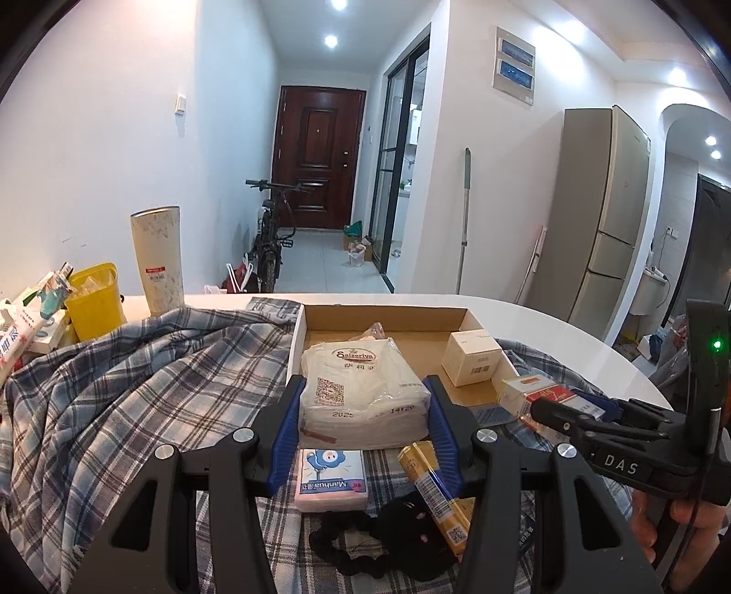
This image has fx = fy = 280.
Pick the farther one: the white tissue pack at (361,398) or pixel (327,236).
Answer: Pixel (327,236)
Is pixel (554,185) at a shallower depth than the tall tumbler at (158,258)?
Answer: No
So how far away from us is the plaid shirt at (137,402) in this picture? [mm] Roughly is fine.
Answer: 200 mm
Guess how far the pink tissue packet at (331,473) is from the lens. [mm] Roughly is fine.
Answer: 174 mm
